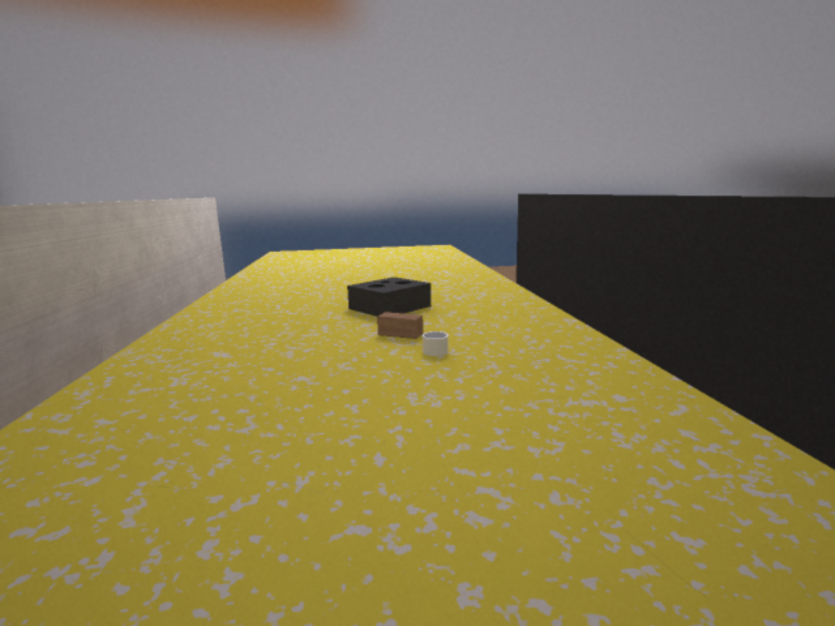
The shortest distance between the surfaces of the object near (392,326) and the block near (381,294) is 0.064 metres.
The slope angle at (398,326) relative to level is 90 deg.
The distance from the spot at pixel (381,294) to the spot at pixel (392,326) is 0.102 metres.
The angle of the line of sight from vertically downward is 76 deg.
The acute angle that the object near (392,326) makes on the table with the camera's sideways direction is 22 deg.
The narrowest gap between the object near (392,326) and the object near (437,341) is 0.040 metres.
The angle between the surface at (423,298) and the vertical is 0 deg.
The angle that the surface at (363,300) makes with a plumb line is 0 deg.
